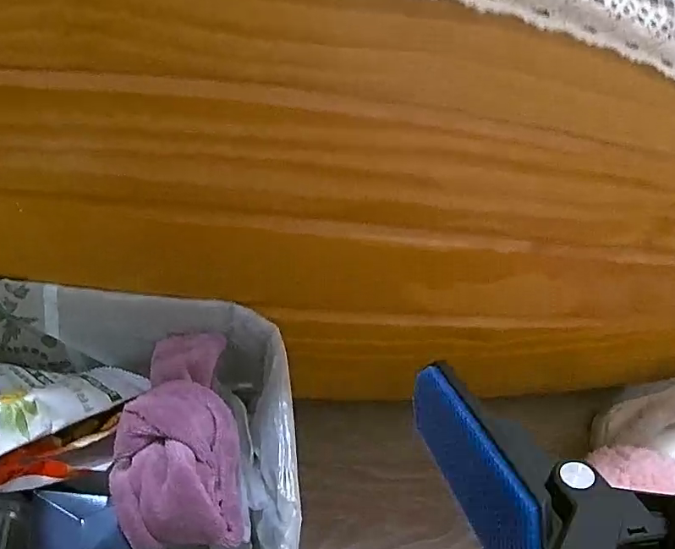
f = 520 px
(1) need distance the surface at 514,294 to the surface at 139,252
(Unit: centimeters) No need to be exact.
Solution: Somewhere around 26 cm.
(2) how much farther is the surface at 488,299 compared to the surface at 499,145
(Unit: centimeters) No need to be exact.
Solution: My estimate is 10 cm.
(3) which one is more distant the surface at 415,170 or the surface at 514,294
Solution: The surface at 514,294 is farther.
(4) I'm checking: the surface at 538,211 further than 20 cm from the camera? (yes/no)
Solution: Yes
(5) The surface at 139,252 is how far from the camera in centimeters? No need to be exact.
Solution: Maybe 29 cm.
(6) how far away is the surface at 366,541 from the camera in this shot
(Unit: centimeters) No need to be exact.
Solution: Its depth is about 42 cm.
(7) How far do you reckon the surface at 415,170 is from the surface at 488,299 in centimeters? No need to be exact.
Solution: Best guess: 14 cm.
